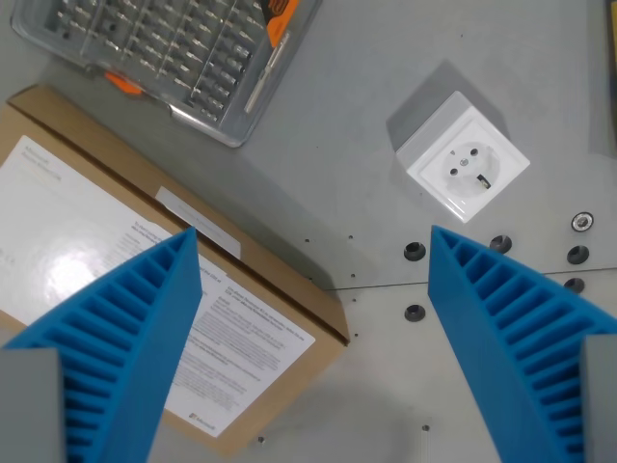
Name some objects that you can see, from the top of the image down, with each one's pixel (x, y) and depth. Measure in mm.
screwdriver bit set case: [217, 66]; 403 mm
brown cardboard box: [39, 114]; 381 mm
white power socket: [457, 155]; 411 mm

